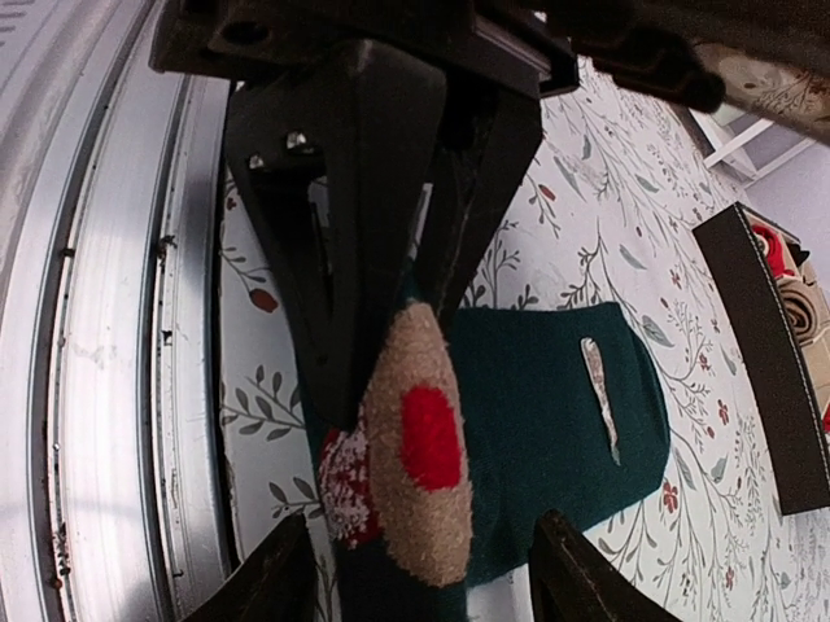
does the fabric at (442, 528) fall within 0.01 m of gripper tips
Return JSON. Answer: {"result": false}
